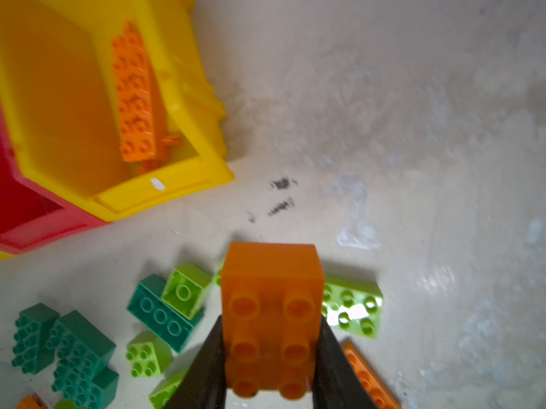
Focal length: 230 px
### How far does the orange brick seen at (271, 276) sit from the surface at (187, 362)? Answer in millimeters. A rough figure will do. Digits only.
223

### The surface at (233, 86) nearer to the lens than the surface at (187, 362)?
yep

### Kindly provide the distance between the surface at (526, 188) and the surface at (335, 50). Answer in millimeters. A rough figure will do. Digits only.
159

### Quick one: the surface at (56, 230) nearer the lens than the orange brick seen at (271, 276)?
nope

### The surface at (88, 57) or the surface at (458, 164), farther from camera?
surface at (88, 57)

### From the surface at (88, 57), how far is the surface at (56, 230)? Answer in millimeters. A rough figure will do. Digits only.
149

